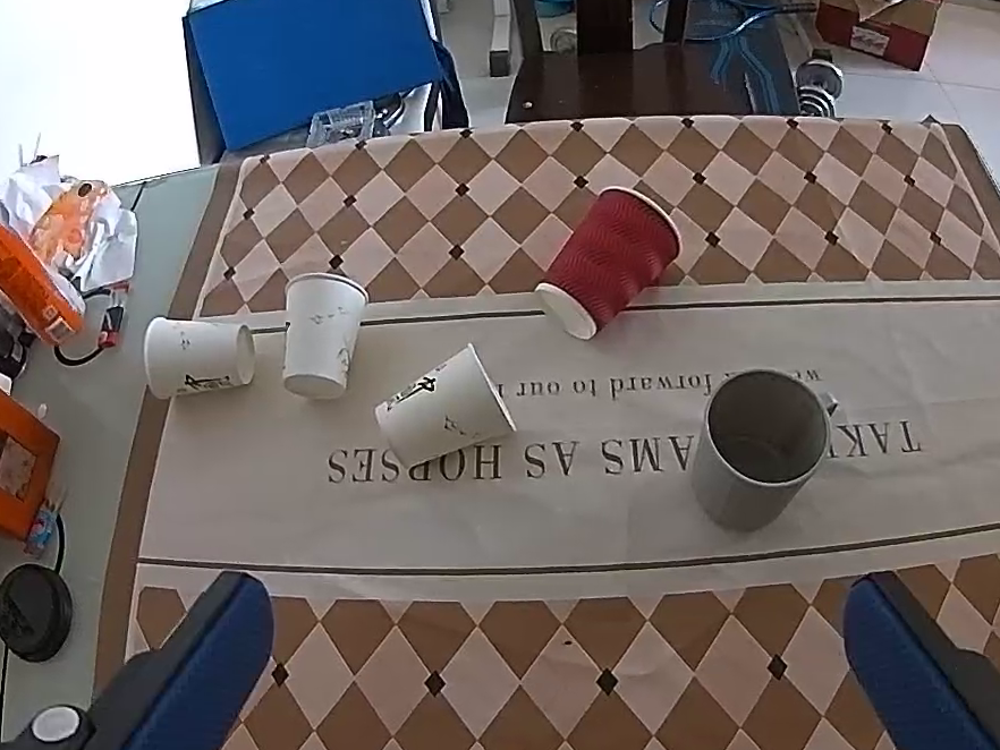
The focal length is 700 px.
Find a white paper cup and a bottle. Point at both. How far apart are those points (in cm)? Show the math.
White paper cup: at (450, 409), depth ~ 49.8 cm
Bottle: at (48, 303), depth ~ 58.3 cm
Offset across the image ~ 46.2 cm
Depth offset = 58.3 - 49.8 = 8.5 cm
Distance = sqrt(offset across the image**2 + depth offset**2) = sqrt(46.2**2 + 8.5**2) = 47.0 cm
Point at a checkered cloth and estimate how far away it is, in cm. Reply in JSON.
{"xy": [602, 726], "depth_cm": 43.2}
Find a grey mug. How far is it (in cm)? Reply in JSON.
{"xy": [765, 429], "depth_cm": 48.0}
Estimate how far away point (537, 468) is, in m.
0.534
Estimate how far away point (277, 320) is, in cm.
62.5
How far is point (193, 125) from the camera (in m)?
1.125
